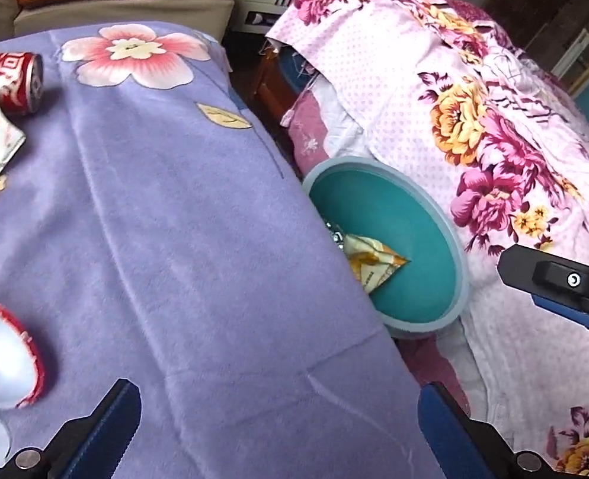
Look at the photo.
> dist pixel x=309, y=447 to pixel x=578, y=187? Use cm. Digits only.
53.8
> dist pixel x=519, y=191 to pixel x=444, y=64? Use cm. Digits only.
23.8
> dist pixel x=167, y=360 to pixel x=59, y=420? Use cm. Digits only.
7.1
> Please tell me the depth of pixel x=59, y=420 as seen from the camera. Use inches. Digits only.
5.6
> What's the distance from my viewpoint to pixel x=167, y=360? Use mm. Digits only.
187
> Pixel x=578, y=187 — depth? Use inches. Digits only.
17.0
